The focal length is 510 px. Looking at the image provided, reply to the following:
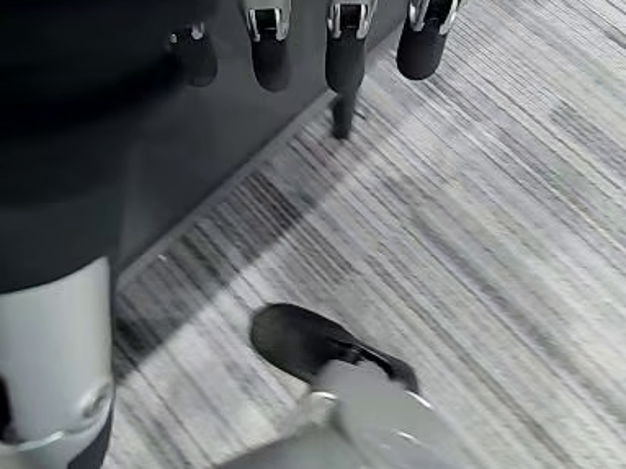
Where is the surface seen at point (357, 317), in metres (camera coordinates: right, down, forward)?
(0.049, 0.094, 0.588)

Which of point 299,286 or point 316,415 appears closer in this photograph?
point 316,415

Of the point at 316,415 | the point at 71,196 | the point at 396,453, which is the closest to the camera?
the point at 71,196

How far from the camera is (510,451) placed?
1.792 ft

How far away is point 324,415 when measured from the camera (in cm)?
29.5

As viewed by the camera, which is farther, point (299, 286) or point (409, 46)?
point (299, 286)

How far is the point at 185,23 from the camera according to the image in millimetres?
68

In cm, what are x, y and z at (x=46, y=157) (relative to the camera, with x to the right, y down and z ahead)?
(-3.3, -1.0, 6.2)

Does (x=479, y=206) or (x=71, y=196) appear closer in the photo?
(x=71, y=196)

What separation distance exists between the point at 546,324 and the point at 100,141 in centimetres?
58.2

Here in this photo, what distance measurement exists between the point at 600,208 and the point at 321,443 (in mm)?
533

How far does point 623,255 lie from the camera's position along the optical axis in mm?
574

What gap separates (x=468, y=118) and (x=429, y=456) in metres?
0.454

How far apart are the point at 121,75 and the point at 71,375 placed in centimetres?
5.5

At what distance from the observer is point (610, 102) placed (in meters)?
0.613

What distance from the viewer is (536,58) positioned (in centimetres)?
63.5

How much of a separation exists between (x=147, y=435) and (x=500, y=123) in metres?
0.545

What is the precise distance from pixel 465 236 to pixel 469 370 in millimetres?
146

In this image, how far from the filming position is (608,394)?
21.53 inches

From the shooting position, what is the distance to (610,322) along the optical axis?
1.839 ft

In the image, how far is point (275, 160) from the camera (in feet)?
2.097

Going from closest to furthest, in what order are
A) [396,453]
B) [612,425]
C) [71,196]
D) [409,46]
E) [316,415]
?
[71,196] < [409,46] < [396,453] < [316,415] < [612,425]

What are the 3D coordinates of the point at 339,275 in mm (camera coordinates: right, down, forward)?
(30, 47, 600)
